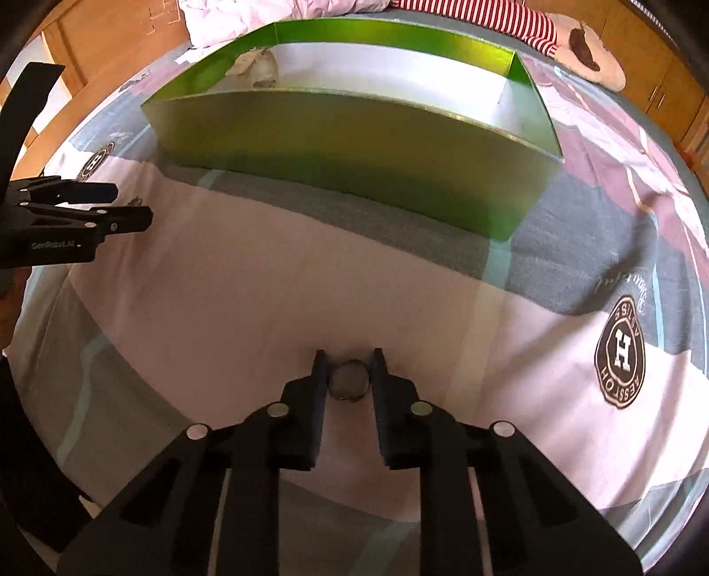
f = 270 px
In this picture, how far from the camera is the surface at <569, 204>?
~16.3 centimeters
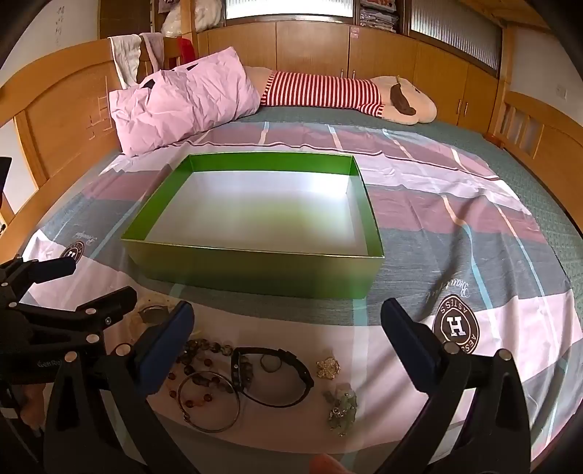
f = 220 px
In this picture, how far from the camera is the surface at <313, 87>?
~82.0 centimeters
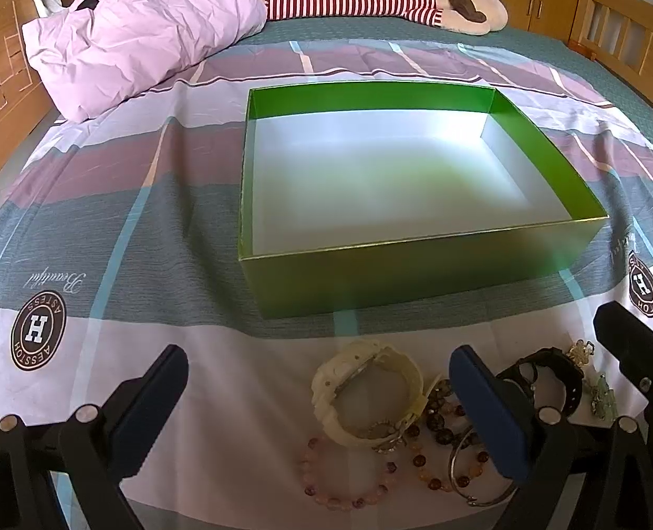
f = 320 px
In this picture, how far from the camera is the surface at <426, 464>?
~16.1 centimeters
